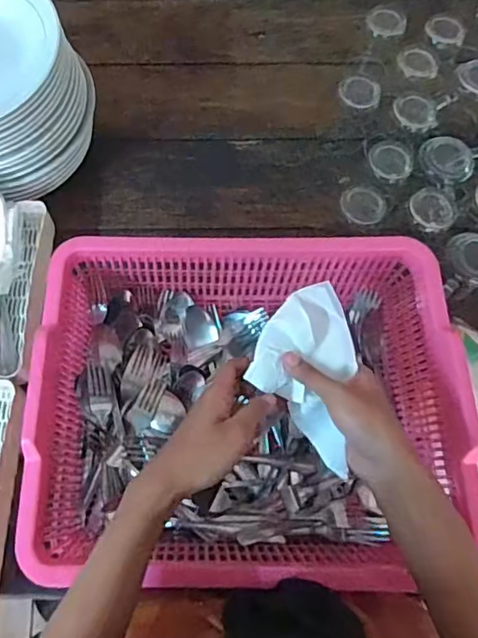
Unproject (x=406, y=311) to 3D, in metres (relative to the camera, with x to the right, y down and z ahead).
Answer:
(0.176, -0.011, 0.593)

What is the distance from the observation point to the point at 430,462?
22.11 inches

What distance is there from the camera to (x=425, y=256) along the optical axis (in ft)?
1.806

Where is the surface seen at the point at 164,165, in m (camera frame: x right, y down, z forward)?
(-0.101, -0.209, 0.699)

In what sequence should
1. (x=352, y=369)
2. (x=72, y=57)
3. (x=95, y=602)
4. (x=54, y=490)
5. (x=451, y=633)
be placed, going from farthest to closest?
(x=72, y=57) → (x=54, y=490) → (x=352, y=369) → (x=451, y=633) → (x=95, y=602)

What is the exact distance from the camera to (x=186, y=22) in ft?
2.510

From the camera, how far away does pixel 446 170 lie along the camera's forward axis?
2.107ft

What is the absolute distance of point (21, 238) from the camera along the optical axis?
63.4cm

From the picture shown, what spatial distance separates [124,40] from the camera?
2.483 feet

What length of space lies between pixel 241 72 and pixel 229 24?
0.275 ft

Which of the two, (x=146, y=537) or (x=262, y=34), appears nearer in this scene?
(x=146, y=537)

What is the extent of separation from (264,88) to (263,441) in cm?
48.6

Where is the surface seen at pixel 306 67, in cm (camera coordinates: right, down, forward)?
(10.0, -37.4, 76.9)

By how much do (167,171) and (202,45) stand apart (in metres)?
0.222

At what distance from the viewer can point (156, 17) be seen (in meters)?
0.774

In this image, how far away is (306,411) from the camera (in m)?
0.462

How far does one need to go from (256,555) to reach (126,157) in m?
0.490

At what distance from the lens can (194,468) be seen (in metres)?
0.400

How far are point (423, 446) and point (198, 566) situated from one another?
0.254 meters

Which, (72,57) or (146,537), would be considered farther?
(72,57)

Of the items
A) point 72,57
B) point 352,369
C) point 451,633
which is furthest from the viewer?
point 72,57

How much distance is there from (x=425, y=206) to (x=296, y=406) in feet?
1.106

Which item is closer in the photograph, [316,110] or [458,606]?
[458,606]
